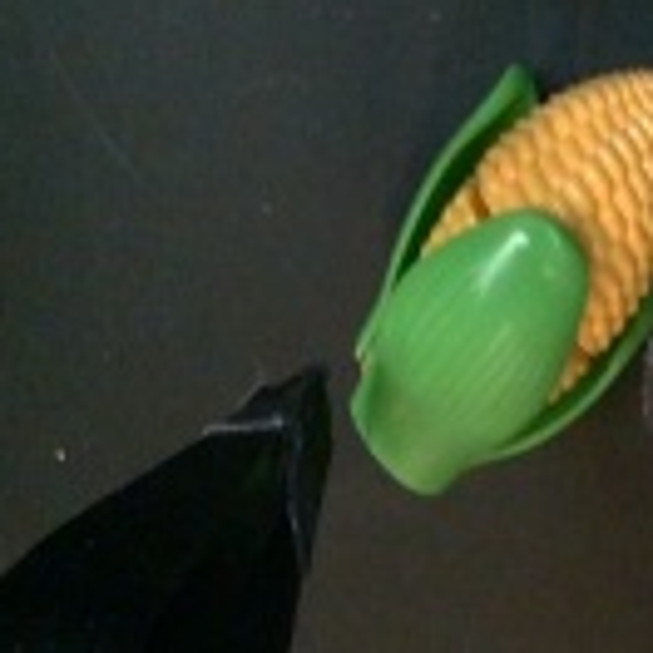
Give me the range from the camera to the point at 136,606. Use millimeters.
80 mm
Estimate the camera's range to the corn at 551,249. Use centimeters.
12.7 cm
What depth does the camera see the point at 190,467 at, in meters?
0.108 m
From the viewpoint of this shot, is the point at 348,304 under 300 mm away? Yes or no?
Yes
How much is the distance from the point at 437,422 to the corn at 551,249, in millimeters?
31 mm
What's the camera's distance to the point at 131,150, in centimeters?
20.9 cm
